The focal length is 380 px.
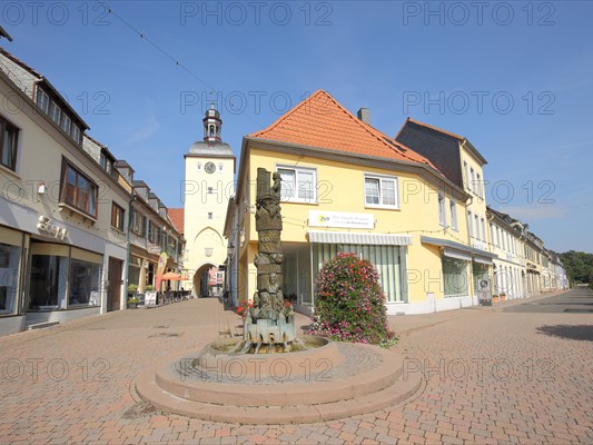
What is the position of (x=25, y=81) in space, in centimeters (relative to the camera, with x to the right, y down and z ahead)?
(-932, -484, 1284)

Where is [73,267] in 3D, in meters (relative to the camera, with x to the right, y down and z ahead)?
(-9.35, 1.89, 15.75)

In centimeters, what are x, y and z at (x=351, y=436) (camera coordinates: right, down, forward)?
(56, 219, 390)

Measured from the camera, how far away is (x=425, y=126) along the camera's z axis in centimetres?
2543

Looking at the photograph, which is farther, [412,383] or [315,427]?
[412,383]

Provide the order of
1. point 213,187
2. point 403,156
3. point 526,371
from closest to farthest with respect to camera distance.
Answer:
point 526,371 → point 403,156 → point 213,187

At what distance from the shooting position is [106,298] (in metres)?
19.6

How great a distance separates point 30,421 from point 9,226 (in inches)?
336

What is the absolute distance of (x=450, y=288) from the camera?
64.0 feet

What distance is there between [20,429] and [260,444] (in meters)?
2.75

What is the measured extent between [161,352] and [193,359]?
2118mm

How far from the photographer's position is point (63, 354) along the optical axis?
838 cm

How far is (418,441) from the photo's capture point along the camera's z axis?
12.5 ft

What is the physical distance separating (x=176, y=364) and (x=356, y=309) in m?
4.16

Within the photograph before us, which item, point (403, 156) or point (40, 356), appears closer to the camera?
point (40, 356)

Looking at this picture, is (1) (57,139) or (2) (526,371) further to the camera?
(1) (57,139)

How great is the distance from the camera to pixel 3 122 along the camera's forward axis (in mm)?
10846

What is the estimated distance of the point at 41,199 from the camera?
12857 millimetres

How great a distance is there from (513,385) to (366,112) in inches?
785

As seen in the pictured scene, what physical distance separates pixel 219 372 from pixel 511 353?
20.1 ft

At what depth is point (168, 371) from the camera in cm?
583

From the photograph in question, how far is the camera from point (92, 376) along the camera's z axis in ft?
20.8

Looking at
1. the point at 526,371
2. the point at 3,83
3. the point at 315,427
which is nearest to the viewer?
the point at 315,427
